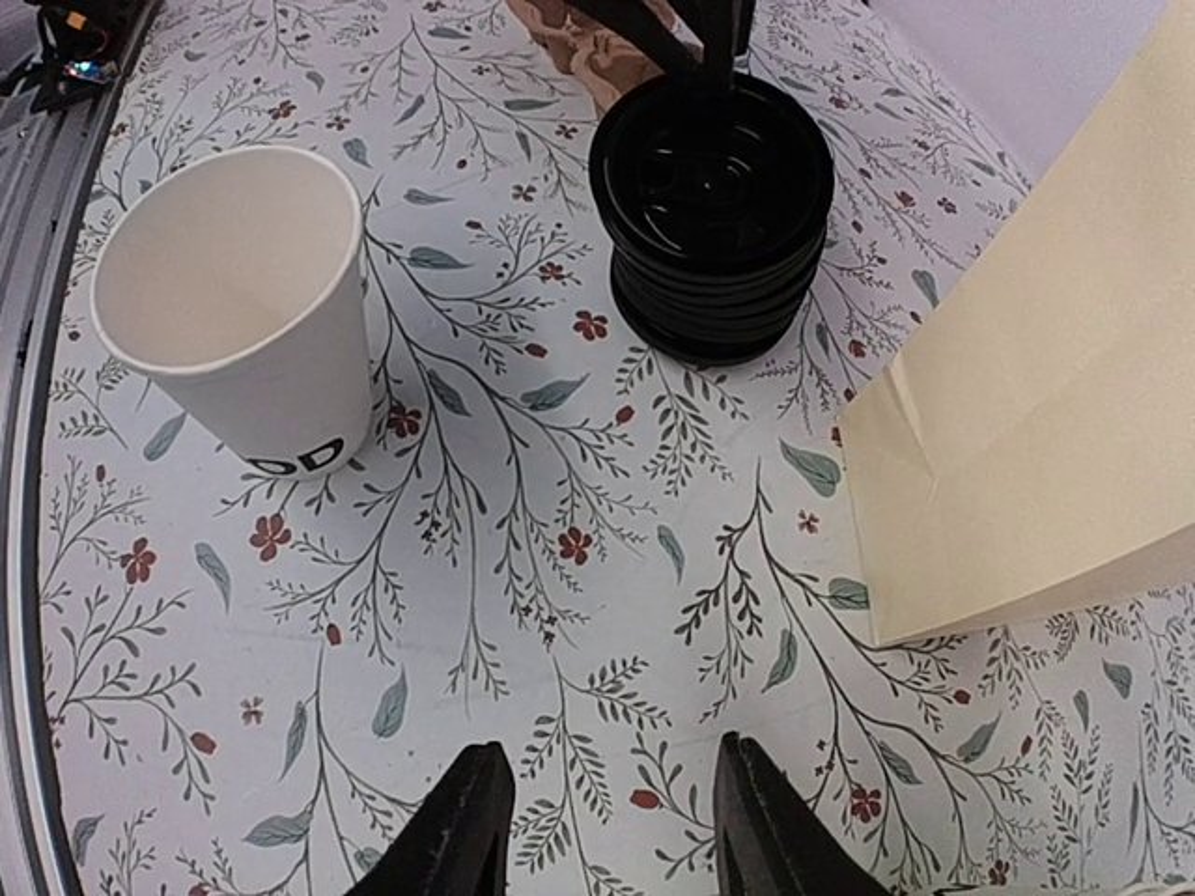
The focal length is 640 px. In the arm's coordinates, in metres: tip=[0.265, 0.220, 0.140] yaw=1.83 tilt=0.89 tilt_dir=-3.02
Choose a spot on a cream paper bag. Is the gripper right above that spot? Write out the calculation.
Cream paper bag: pixel (1018, 448)
Where the gripper would land: (549, 745)
Offset right in the image ≈ 0.137 m
Offset up in the image ≈ 0.076 m
Image right, in the arm's axes = (cos(yaw), sin(yaw)) = (cos(1.83), sin(1.83)) = (-0.256, 0.967)
Image up, in the arm's axes = (-sin(yaw), cos(yaw)) = (-0.967, -0.256)
Move = offset right × image right + offset up × image up = 0.137 × (-0.256, 0.967) + 0.076 × (-0.967, -0.256) = (-0.109, 0.113) m
Goal = tip + move = (0.265, 0.220) + (-0.109, 0.113) = (0.156, 0.333) m
Length of the move = √((-0.109)² + 0.113²) = 0.157 m
Lined up (within 0.02 m)? 0.157 ≥ 0.02, so no
